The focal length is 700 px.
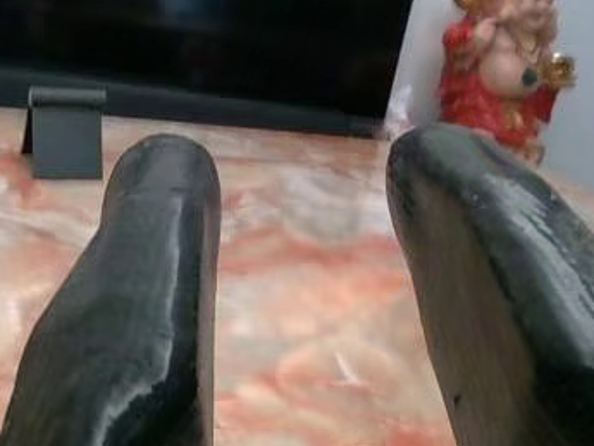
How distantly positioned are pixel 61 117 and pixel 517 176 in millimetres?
596

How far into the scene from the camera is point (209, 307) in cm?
7.1

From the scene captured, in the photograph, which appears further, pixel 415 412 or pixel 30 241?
pixel 30 241

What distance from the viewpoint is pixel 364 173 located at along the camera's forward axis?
0.833m

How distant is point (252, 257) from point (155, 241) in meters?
0.481

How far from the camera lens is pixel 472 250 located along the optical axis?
75 millimetres

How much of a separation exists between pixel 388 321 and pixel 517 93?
1293 millimetres

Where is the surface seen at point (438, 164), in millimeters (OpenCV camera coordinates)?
(17, -7, 87)

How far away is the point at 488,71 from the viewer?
1.624m

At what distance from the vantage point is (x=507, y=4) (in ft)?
5.238

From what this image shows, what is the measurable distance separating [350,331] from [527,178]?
39.7cm

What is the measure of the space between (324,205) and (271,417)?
0.348m

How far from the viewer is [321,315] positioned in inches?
18.95

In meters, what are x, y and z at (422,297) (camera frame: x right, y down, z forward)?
(0.017, 0.010, 0.099)

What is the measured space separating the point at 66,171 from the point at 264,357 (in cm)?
31.1

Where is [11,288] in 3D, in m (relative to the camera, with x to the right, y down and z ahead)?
(-0.185, 0.043, 0.430)

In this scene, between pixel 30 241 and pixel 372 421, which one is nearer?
pixel 372 421

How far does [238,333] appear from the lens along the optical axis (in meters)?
0.438

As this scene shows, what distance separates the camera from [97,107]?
25.04 inches

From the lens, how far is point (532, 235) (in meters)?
0.071
